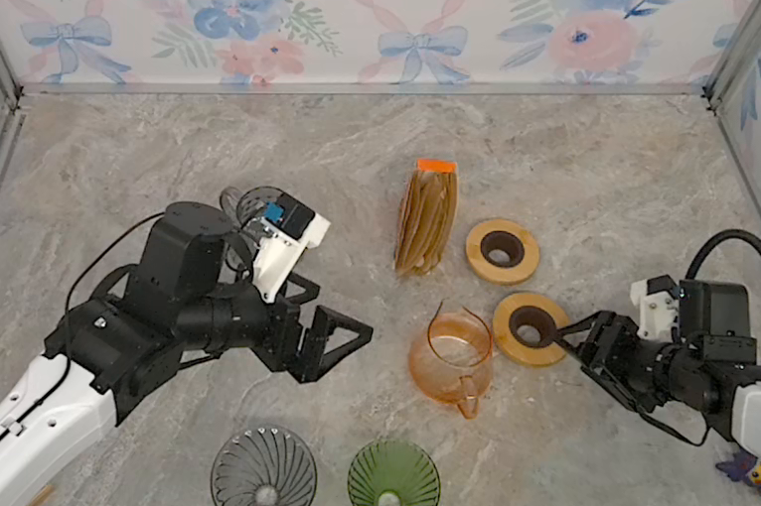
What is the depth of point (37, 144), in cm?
117.2
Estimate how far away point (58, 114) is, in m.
1.22
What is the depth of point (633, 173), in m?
1.15
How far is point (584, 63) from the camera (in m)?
1.26
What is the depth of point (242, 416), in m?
0.89
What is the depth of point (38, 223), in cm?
107.7
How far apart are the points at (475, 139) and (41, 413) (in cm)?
84.1
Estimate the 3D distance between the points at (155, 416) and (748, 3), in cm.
106.2
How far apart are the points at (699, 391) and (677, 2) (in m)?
0.71
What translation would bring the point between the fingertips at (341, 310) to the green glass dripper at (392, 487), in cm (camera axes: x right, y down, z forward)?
6.0, 21.6, 9.0
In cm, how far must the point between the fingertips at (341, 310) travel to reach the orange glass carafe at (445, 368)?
28.1
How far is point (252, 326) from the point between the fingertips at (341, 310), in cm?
11.8
